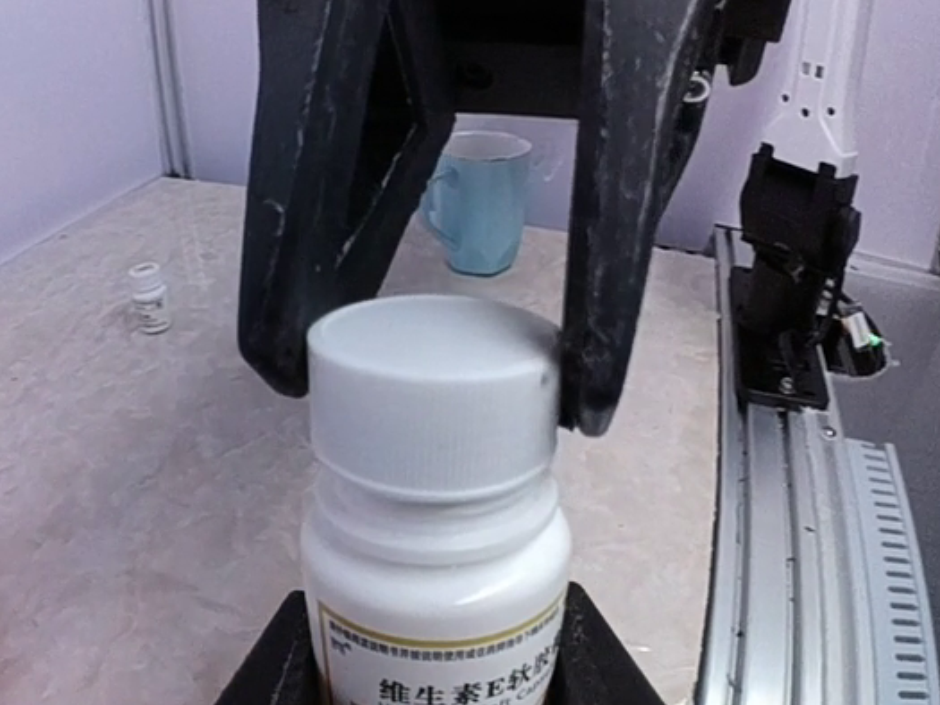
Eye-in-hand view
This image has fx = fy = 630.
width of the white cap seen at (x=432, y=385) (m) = 0.025
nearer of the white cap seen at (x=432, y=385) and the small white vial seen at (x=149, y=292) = white cap
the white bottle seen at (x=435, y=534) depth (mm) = 60
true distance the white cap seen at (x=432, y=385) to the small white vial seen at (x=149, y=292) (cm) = 45.8
